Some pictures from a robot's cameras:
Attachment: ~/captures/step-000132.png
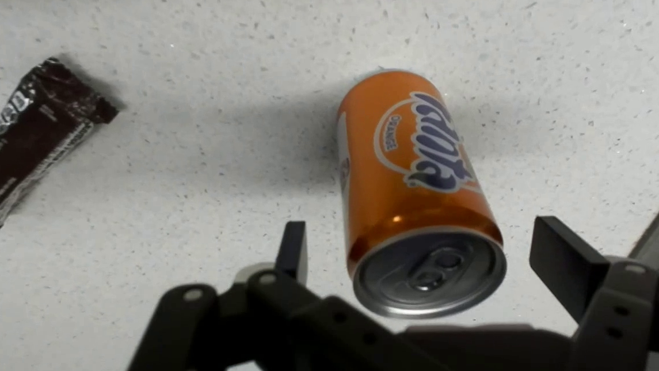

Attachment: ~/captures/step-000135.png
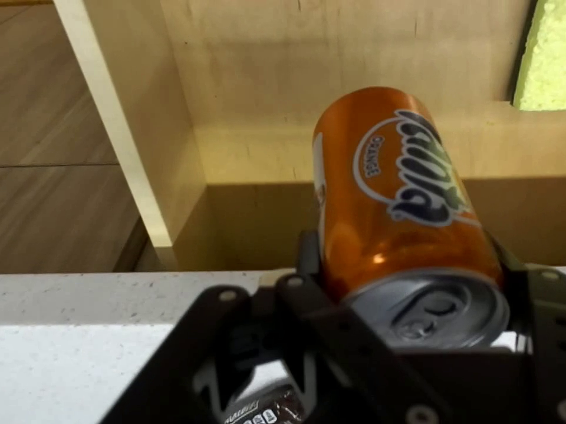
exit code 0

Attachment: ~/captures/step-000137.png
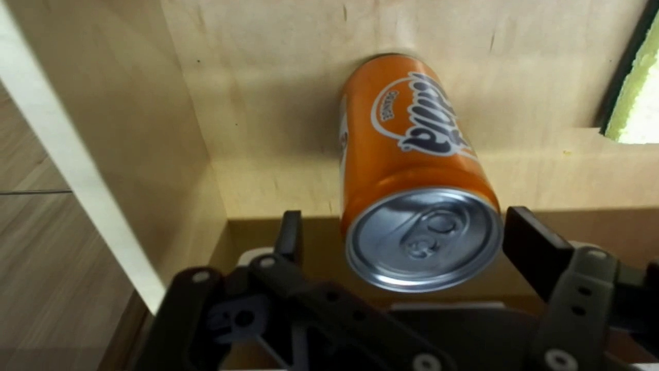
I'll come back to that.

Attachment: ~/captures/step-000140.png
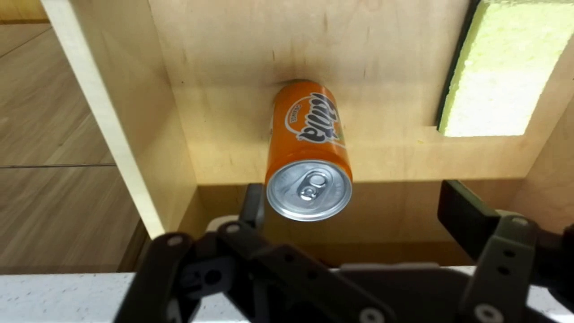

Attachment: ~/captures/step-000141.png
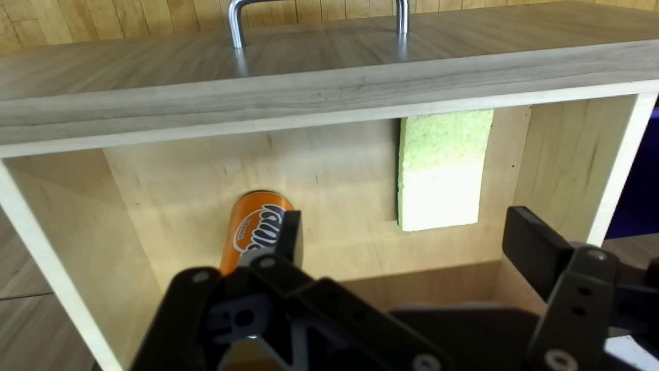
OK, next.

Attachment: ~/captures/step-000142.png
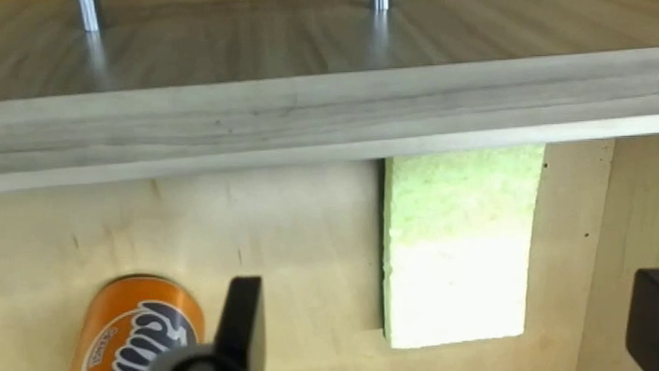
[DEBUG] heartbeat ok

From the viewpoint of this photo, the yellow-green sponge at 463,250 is 0.315 m away.
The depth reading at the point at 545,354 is 0.376 m.
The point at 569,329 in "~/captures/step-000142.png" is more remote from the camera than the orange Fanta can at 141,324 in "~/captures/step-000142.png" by 0.086 m.
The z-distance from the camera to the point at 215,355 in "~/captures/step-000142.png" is 0.116 m.
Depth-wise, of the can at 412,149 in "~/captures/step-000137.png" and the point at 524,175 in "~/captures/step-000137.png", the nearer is the can at 412,149 in "~/captures/step-000137.png".
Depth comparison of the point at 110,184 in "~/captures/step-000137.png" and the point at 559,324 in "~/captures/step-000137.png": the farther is the point at 110,184 in "~/captures/step-000137.png".
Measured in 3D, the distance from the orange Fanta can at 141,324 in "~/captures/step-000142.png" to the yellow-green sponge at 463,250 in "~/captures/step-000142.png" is 0.148 m.
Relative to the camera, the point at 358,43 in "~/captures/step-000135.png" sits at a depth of 0.277 m.
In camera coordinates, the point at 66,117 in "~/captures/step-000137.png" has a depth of 0.115 m.
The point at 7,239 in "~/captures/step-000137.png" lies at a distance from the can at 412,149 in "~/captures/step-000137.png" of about 0.307 m.
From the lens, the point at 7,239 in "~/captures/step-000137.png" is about 0.275 m away.
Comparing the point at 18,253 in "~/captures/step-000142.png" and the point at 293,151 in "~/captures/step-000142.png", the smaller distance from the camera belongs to the point at 293,151 in "~/captures/step-000142.png".
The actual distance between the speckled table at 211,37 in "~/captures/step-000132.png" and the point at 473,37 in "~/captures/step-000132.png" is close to 0.121 m.
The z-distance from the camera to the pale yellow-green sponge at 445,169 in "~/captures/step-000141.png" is 0.304 m.
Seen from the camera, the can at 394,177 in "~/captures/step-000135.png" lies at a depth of 0.142 m.
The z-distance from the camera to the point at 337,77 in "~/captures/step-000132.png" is 0.208 m.
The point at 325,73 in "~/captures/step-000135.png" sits 0.292 m from the camera.
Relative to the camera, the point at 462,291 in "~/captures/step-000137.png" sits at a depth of 0.291 m.
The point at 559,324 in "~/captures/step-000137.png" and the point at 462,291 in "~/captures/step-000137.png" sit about 0.228 m from each other.
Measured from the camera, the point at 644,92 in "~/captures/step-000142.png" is 0.195 m away.
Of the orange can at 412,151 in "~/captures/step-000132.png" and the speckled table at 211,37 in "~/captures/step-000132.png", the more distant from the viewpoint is the speckled table.
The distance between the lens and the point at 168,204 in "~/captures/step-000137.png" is 0.179 m.
